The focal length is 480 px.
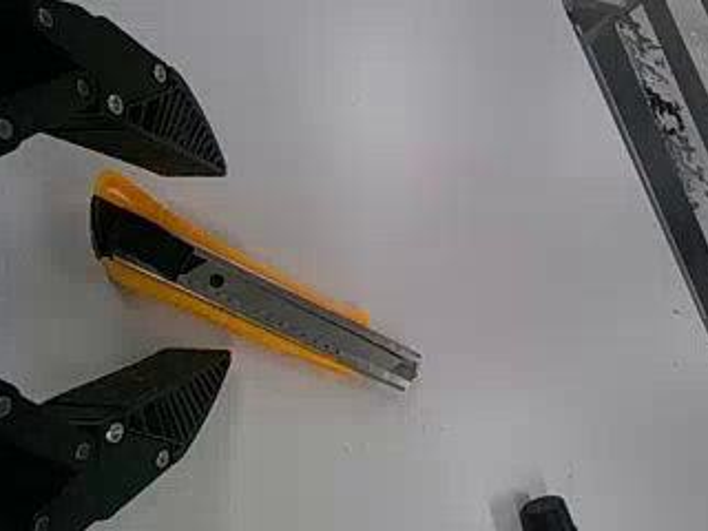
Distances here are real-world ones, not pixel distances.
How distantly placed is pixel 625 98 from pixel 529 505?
2298 mm

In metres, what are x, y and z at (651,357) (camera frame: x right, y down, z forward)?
(0.216, 0.067, 0.334)

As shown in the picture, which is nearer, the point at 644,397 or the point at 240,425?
the point at 240,425

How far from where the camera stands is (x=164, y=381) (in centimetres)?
13.1

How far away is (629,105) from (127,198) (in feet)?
7.82

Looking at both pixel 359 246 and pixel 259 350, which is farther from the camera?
pixel 359 246

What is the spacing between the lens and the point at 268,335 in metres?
0.20

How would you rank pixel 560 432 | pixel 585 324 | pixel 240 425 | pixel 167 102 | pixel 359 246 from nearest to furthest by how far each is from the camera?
1. pixel 167 102
2. pixel 240 425
3. pixel 359 246
4. pixel 560 432
5. pixel 585 324

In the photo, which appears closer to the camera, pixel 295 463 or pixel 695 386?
pixel 295 463

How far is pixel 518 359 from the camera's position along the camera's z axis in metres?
0.28

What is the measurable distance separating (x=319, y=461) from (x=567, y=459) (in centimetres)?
15.4

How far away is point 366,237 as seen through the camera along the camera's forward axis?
0.25m

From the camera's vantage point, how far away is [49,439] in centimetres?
10.6

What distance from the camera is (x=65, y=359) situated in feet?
0.58

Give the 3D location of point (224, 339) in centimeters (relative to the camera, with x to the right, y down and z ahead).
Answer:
(-5.4, 3.1, 20.4)

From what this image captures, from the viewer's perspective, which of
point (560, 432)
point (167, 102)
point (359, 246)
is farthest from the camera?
point (560, 432)

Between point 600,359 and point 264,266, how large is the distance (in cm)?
23.1

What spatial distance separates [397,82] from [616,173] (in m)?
0.21

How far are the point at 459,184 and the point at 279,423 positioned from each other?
17.8cm

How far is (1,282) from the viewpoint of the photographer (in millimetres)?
174

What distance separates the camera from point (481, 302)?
276 millimetres

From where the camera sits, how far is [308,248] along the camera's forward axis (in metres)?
0.23

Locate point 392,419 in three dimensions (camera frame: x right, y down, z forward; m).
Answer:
(0.019, 0.073, 0.228)
